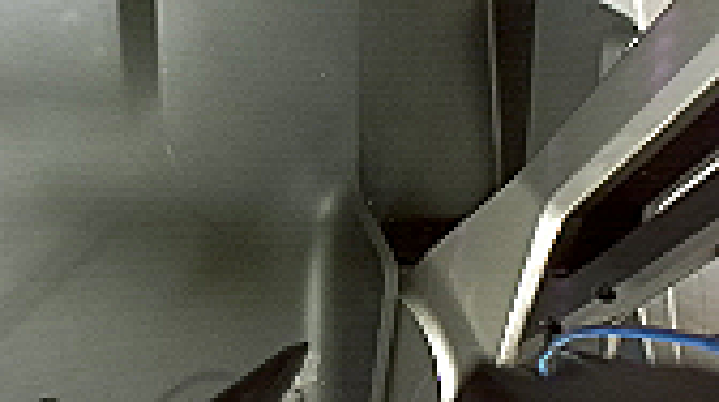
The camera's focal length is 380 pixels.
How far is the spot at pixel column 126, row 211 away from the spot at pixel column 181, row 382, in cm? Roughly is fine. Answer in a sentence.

The vector from the spot at pixel column 126, row 211 to the spot at pixel column 181, row 382 has a length of 10 centimeters.

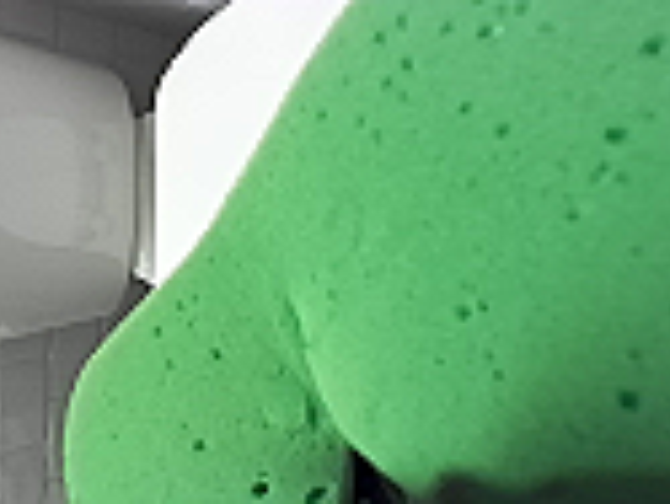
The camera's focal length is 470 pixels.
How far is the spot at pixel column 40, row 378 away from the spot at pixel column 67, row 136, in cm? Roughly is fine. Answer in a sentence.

The vector from the spot at pixel column 40, row 378 to the spot at pixel column 67, row 136 has a length of 44 centimeters.

